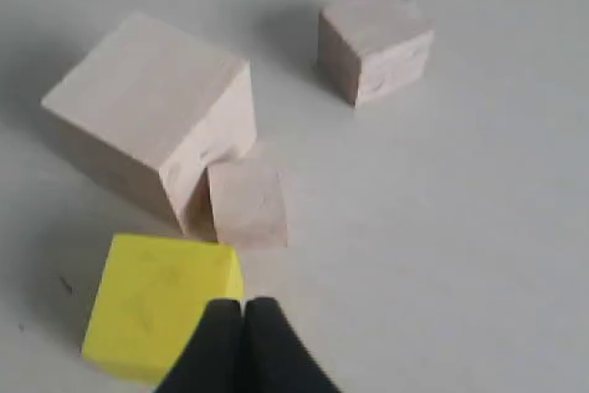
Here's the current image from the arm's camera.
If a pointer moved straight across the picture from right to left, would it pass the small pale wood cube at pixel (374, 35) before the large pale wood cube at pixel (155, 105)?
yes
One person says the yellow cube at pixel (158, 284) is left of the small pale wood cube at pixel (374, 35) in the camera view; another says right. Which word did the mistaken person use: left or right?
right
